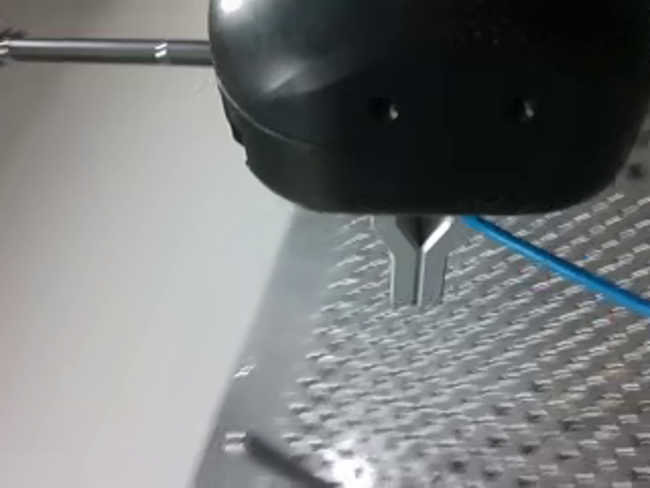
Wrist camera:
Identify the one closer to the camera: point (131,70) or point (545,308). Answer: Point (545,308)
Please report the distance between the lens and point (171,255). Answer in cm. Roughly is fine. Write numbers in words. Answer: Fifty-four centimetres
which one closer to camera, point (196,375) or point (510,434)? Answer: Point (510,434)
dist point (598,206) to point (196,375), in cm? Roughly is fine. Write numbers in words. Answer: Thirty-two centimetres
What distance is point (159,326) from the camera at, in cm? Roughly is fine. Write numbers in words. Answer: Fifty centimetres
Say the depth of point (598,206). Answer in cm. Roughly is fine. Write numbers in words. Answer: Forty-three centimetres
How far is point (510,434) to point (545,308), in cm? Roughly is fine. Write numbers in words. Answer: Nine centimetres
